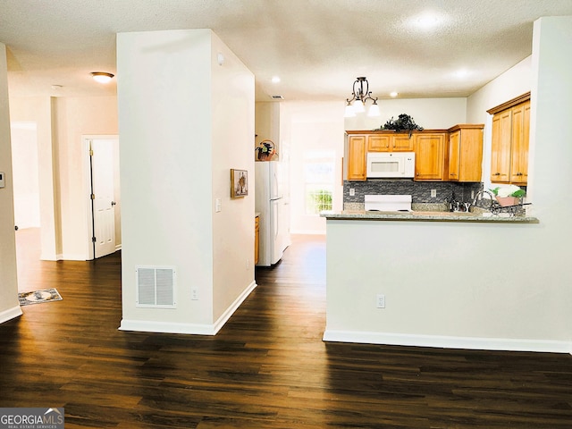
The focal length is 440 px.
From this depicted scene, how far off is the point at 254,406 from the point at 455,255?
2.05m

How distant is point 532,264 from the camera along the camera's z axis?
360 cm

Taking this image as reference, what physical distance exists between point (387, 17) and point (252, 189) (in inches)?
109

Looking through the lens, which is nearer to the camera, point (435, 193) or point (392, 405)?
point (392, 405)

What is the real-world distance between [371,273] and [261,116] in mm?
4529

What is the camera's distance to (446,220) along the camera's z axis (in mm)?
3645

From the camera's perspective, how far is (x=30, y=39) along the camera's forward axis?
4.13 meters

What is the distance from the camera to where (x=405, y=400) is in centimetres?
279

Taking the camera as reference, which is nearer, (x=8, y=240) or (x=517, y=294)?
(x=517, y=294)

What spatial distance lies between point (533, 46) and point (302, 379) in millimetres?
3248

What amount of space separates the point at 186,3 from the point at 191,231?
1.87 m

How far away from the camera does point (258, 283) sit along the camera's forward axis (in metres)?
5.94

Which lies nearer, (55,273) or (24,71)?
(24,71)

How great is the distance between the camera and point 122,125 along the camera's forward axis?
3.97 metres

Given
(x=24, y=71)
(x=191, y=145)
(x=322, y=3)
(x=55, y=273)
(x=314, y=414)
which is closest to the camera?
(x=314, y=414)

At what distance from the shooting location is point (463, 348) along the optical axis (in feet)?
12.0

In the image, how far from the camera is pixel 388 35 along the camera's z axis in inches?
157

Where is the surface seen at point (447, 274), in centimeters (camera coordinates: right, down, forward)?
(135, 50, 369)

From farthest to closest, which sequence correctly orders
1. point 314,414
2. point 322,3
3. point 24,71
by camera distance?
1. point 24,71
2. point 322,3
3. point 314,414

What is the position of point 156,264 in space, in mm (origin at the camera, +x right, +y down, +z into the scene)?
(-1188, 465, 4055)

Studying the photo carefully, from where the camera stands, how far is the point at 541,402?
276 cm

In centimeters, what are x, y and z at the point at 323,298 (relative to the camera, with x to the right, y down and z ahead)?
(44, 99, 523)

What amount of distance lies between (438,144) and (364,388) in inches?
195
